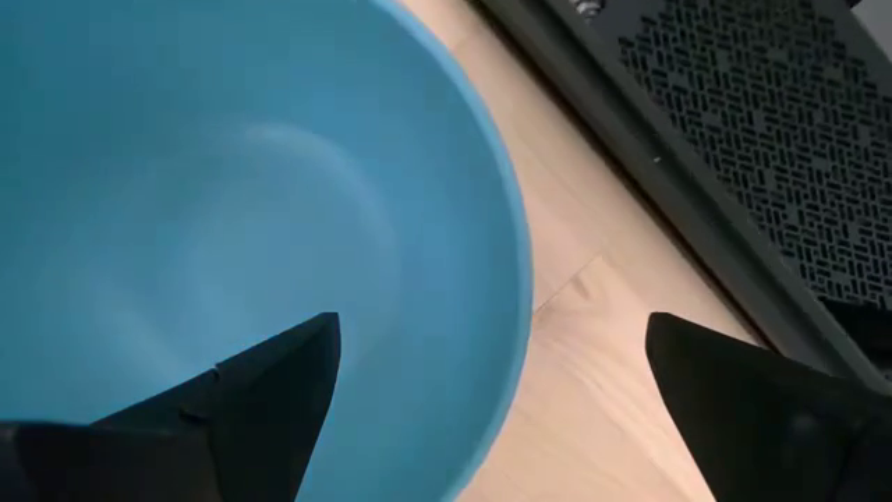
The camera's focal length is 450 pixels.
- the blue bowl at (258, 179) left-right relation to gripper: Left
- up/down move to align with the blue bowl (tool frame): Up: 0.9 inches
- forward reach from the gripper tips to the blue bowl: 2.6 inches
